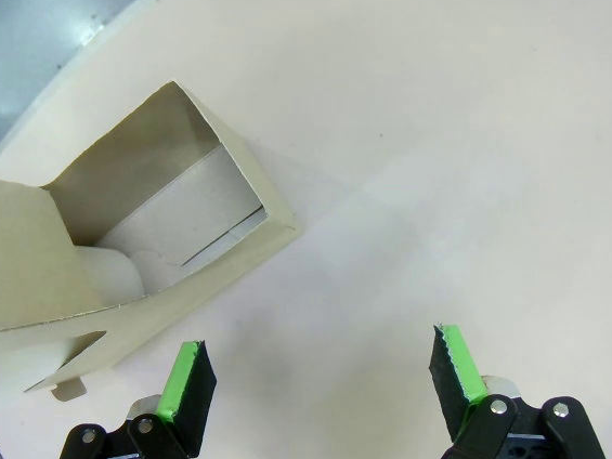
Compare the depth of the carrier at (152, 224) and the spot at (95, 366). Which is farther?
carrier at (152, 224)
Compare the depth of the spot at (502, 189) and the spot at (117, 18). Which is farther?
spot at (117, 18)
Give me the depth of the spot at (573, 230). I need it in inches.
8.5
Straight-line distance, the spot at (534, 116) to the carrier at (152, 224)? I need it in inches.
10.9
